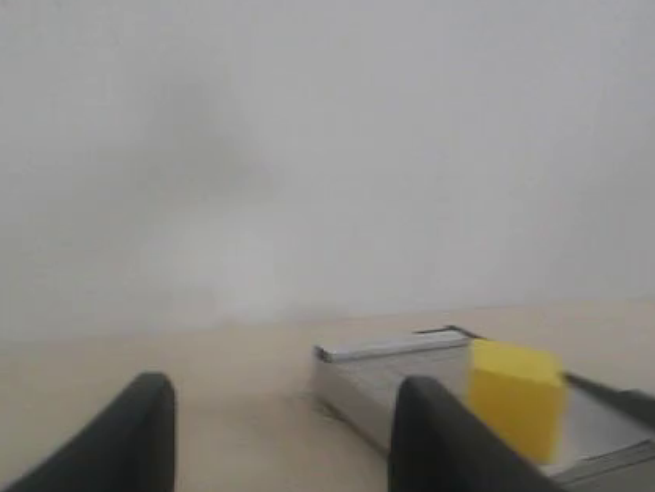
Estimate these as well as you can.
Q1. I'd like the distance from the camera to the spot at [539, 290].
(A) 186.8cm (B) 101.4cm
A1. B

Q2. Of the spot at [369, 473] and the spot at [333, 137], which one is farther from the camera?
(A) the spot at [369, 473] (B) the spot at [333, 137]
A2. B

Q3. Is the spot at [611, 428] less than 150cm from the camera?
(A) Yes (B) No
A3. A

